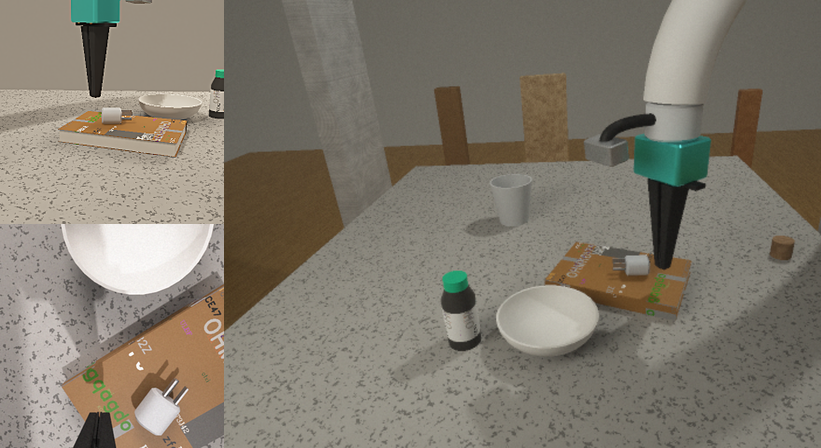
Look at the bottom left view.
As far as I can tell, pixel [48, 439] is 9 in from the camera.
The distance from the camera to the charger near [159, 408] is 7 in.
The book near [189, 355] is at a depth of 8 in.
In the comparison between pixel [60, 436] and pixel [149, 424], the closer to the camera is pixel [149, 424].
Along the camera's viewing axis, pixel [167, 318] is 8 in out.
